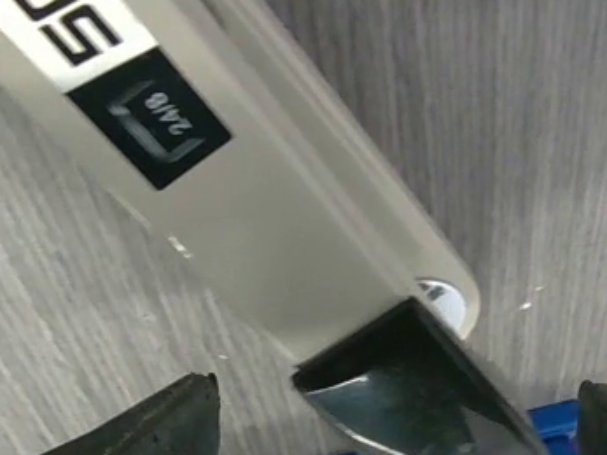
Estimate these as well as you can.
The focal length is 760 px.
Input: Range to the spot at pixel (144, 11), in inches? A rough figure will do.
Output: about 4 in
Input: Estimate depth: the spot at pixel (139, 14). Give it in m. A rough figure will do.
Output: about 0.09 m
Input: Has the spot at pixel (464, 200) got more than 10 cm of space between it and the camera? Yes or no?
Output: yes
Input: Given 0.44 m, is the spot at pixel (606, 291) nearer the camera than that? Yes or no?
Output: yes
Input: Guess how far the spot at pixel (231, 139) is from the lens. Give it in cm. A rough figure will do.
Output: about 10 cm
